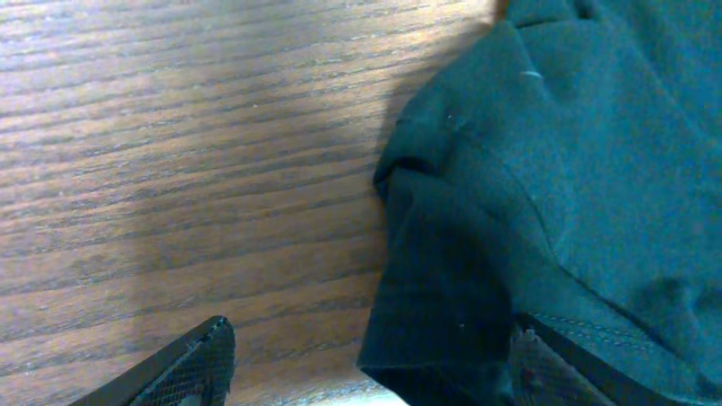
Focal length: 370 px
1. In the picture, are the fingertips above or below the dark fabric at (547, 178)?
Below
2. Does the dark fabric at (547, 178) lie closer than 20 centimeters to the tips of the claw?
Yes
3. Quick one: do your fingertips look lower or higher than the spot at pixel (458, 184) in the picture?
Lower
